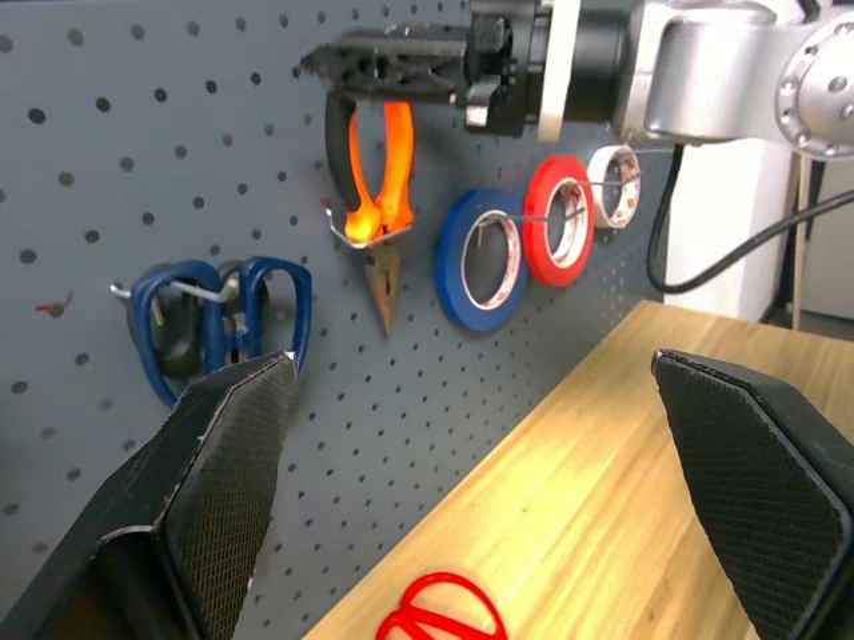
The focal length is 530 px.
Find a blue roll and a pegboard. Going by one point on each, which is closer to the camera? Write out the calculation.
Blue roll: at (482, 206), depth ≈ 38.5 cm
Pegboard: at (162, 123), depth ≈ 23.2 cm
Compare the depths: 23.2 < 38.5
Answer: pegboard
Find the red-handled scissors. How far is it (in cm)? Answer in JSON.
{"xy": [410, 616], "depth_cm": 35.7}
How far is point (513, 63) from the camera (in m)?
0.216
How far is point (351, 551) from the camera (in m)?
0.386
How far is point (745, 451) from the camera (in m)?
0.075
